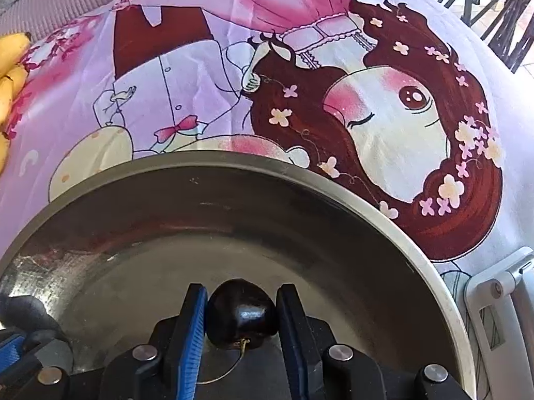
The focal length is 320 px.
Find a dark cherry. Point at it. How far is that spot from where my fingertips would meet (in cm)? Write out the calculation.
Where the fingertips would meet: pixel (240, 297), depth: about 12.9 cm
Dark cherry: pixel (239, 310), depth: about 11.1 cm
Ahead = object depth - fingertip depth = 11.1 - 12.9 = -1.8 cm
Right of the fingertips: about -0.1 cm
Down from the fingertips: about 0.0 cm
Straight-line distance = sqrt(ahead^2 + right^2 + down^2) = sqrt((-1.8)^2 + (-0.1)^2 + 0.0^2) = 1.8 cm
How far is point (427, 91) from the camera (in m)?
0.165
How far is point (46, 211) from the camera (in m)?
0.137
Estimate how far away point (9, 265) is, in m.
0.130
